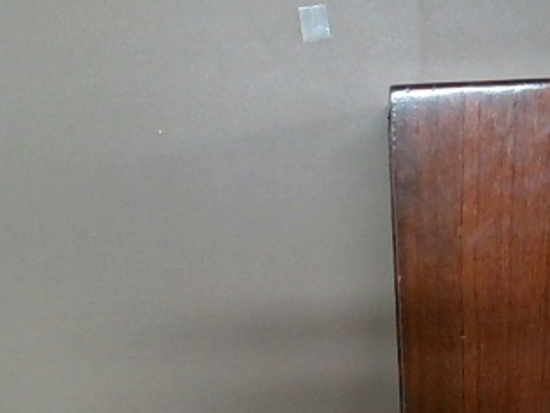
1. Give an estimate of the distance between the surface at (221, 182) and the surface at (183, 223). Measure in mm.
51 millimetres
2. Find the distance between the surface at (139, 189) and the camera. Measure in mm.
629 millimetres
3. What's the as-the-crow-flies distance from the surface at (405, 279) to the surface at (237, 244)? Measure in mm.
252 millimetres
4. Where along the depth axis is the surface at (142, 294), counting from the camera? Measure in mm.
637 millimetres
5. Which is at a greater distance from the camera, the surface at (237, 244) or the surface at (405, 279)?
the surface at (237, 244)
